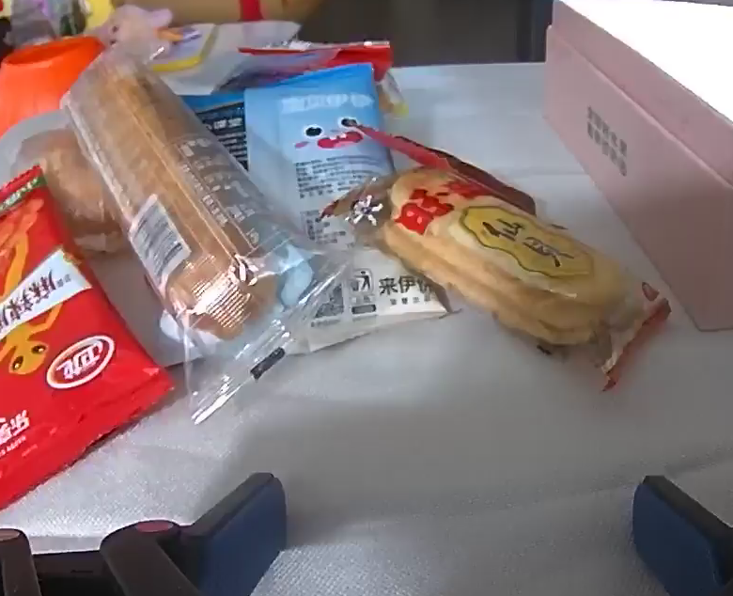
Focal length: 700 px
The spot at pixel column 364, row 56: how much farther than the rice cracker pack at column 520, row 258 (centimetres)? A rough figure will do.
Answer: 11
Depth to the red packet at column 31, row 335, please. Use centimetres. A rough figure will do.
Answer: 20
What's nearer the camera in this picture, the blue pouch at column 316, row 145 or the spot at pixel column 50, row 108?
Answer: blue pouch at column 316, row 145
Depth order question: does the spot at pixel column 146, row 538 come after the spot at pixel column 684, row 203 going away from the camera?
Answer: no
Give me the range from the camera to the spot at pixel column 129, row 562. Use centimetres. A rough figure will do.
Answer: 9
